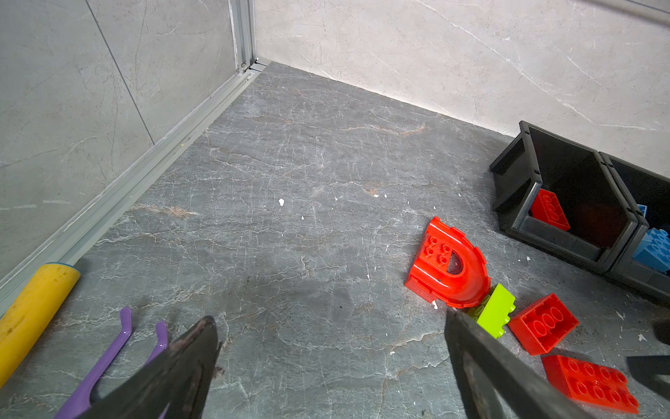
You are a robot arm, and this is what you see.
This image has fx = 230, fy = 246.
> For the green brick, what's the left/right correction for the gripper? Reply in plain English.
5.9 in right, more or less.
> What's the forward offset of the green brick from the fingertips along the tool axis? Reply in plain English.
Estimated 3.6 in.
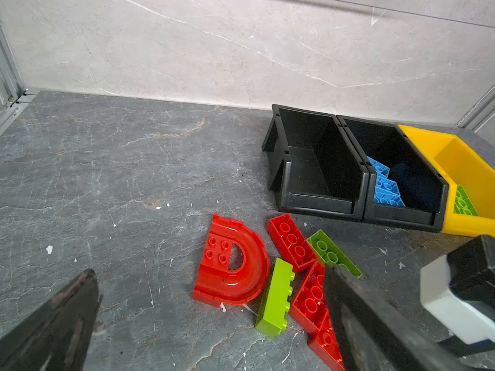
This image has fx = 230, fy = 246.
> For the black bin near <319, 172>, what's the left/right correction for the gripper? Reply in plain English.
7.7 in right, more or less.
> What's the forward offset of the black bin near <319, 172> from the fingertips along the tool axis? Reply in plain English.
Estimated 11.9 in.
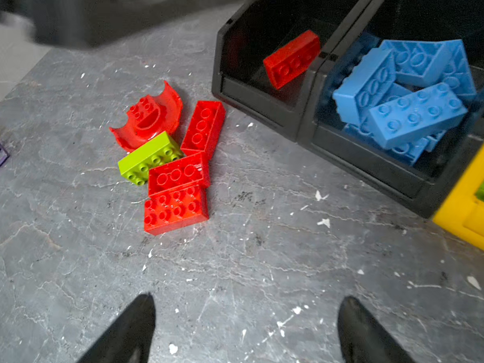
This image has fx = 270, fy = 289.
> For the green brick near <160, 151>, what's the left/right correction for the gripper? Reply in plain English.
3.6 in left, more or less.
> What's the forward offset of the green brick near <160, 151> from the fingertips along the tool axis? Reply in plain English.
Estimated 8.1 in.
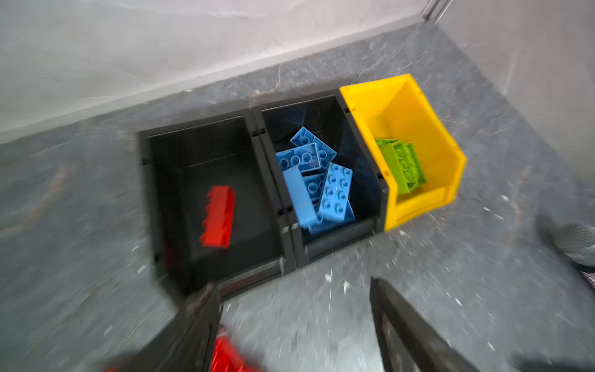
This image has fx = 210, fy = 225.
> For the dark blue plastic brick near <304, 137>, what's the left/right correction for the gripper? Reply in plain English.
0.5 in right, more or less.
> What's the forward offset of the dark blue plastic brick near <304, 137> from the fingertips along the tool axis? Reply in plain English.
Estimated 8.4 in.
